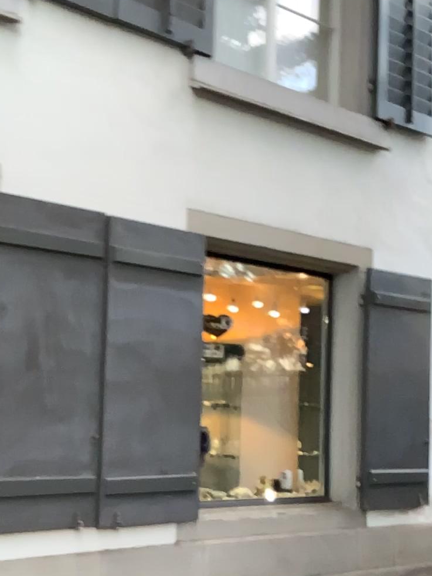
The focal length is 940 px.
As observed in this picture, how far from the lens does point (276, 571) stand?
491cm

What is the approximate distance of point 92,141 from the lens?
14.6ft

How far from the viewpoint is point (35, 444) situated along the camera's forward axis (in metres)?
4.04

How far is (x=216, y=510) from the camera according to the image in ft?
16.2

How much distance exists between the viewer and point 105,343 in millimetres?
4337

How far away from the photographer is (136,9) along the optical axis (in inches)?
182

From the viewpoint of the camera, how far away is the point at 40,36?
14.1 feet

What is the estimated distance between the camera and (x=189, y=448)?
4.66 meters

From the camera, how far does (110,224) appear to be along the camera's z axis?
4400 mm
